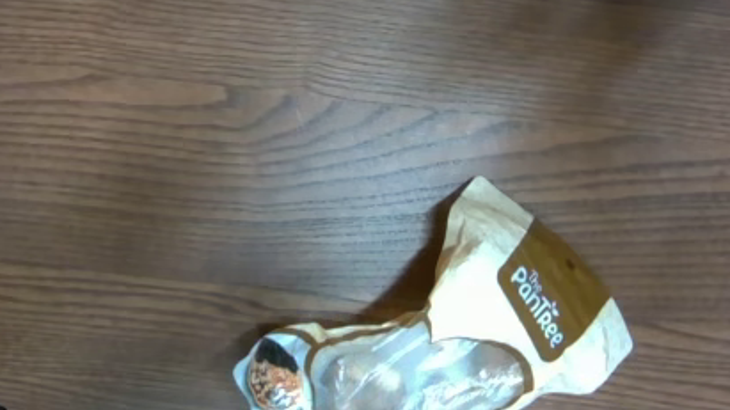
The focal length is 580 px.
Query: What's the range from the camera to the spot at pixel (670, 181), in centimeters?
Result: Approx. 40.0 cm
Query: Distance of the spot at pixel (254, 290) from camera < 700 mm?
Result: Yep
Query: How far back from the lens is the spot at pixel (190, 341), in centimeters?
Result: Approx. 34.6 cm
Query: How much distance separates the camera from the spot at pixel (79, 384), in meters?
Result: Approx. 0.334 m
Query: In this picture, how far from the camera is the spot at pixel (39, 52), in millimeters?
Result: Approx. 336 mm
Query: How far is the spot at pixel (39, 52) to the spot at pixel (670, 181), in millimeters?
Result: Approx. 408 mm
